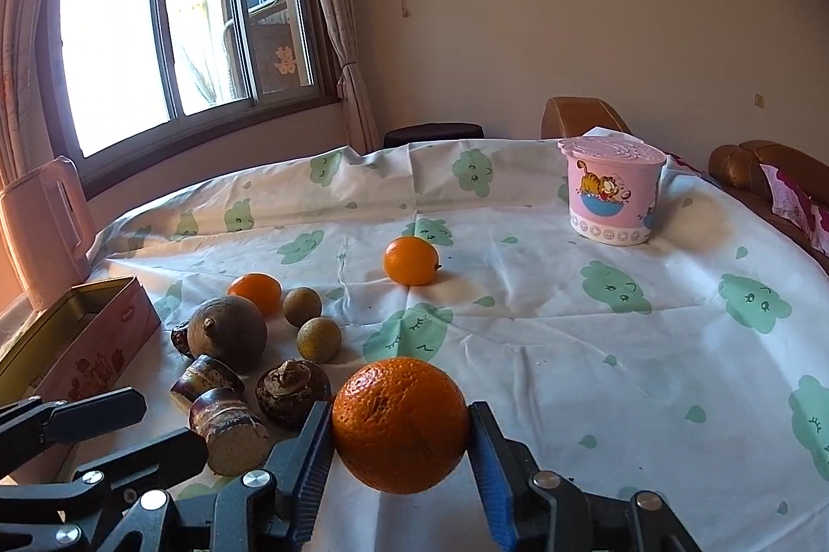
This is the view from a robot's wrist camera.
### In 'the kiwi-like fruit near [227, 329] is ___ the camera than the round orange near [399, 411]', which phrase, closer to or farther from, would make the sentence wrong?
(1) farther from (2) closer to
2

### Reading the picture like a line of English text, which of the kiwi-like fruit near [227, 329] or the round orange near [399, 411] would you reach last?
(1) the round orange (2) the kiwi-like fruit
1

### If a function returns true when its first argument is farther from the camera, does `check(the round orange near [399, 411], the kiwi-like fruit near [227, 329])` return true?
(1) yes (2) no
2

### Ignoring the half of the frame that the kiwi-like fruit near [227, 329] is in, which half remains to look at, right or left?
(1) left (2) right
2

